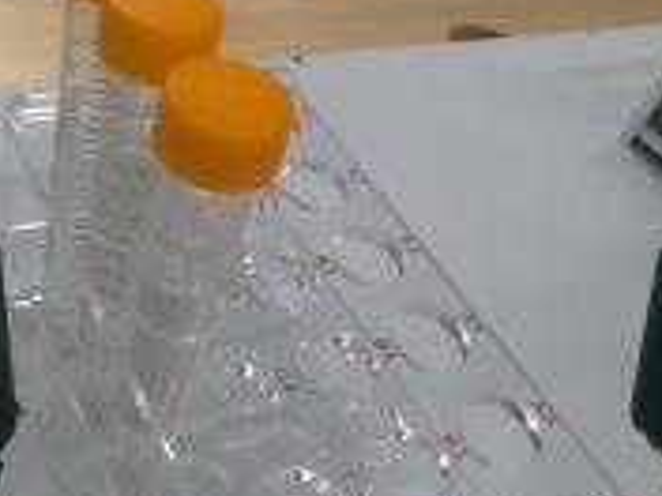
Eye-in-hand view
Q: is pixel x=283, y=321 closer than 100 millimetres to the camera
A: No
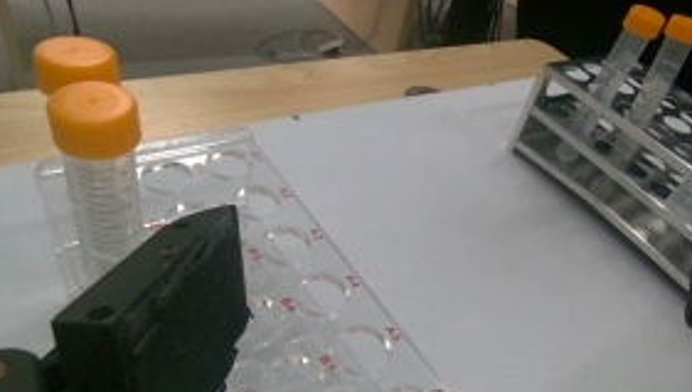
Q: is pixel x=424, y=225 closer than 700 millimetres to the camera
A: Yes
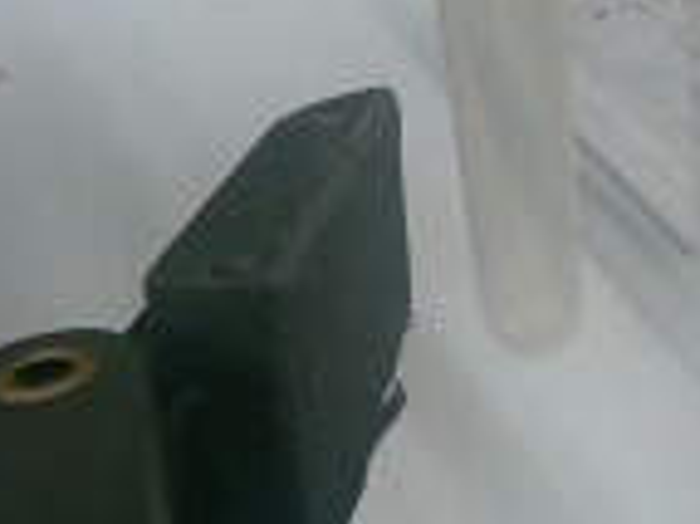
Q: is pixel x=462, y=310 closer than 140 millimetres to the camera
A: No
